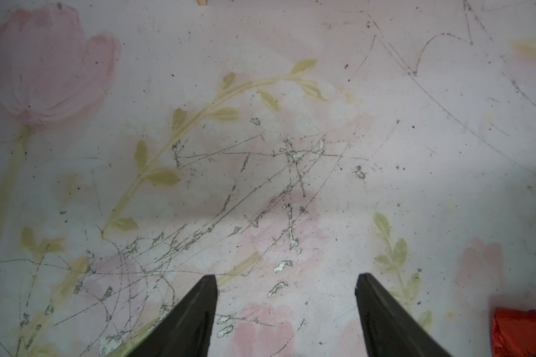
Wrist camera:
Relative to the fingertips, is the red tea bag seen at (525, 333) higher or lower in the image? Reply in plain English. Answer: The red tea bag seen at (525, 333) is lower in the image.
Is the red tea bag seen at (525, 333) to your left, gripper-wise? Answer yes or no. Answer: no
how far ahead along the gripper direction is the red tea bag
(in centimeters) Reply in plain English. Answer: Approximately 3.7 cm.
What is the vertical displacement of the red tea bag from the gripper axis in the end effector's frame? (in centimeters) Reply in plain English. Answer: 11.3 cm down in the wrist view.
